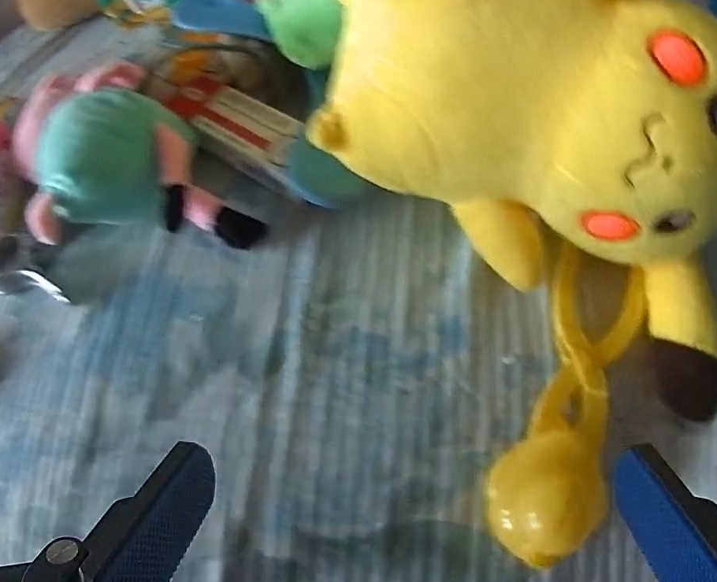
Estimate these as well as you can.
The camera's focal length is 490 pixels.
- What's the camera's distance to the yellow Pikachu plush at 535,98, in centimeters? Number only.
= 16.4
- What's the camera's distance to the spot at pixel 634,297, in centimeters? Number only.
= 22.9
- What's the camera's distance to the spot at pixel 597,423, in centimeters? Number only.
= 19.6
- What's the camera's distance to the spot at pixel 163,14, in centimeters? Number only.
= 41.4
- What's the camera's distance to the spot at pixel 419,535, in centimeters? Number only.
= 19.7
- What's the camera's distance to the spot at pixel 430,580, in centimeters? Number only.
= 18.7
